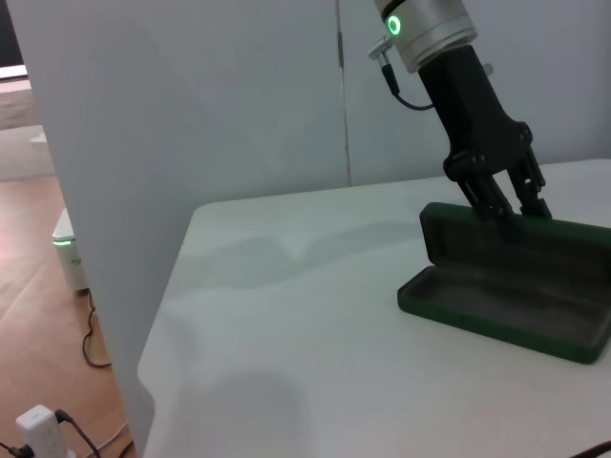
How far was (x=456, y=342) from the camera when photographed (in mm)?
451

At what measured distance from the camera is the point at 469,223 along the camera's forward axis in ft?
1.632

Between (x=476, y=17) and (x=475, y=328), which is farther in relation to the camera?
(x=476, y=17)

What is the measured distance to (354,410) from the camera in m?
0.387

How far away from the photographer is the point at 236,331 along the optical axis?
0.482 metres

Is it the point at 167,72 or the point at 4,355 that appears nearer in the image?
the point at 167,72

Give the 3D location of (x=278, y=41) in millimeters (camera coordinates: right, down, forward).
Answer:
(-40, -226, 692)

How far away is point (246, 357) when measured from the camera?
1.470 ft

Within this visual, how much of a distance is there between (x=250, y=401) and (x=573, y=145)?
0.629m

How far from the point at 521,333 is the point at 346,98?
40.4 centimetres

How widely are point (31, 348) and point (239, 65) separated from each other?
1444 millimetres

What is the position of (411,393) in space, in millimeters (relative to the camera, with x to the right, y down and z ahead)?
(69, 112, 400)

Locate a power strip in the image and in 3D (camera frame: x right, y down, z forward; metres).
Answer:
(38, 424), at (-0.604, 0.428, 1.290)

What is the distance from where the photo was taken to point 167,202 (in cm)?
76.6

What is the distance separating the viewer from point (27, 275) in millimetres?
2224

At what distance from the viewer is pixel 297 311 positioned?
50.5cm

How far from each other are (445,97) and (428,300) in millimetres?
165

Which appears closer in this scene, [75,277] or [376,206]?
[376,206]
